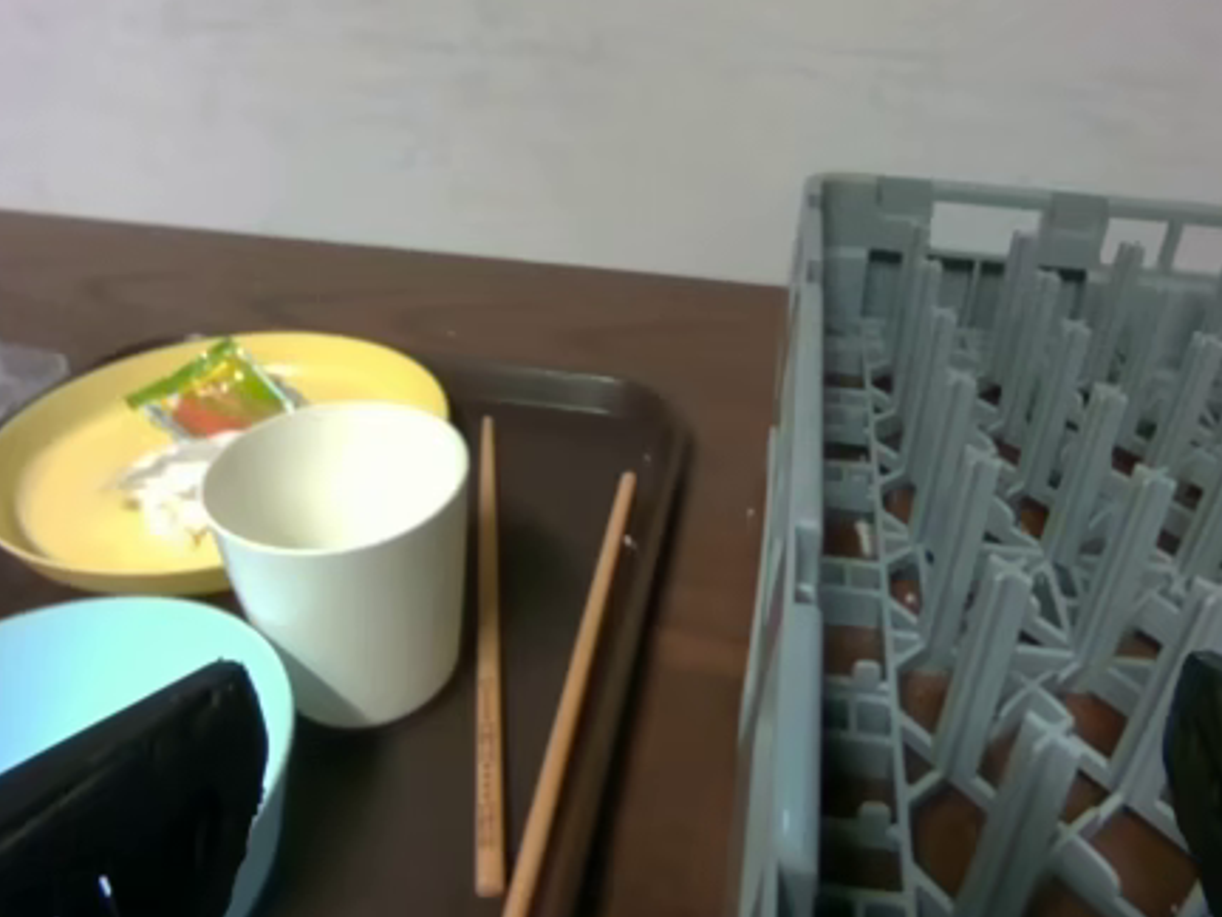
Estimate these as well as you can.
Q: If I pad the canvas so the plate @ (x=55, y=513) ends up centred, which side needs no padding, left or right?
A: Right
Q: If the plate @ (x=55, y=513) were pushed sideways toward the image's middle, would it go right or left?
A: Right
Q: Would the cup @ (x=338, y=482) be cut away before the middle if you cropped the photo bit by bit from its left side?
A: Yes
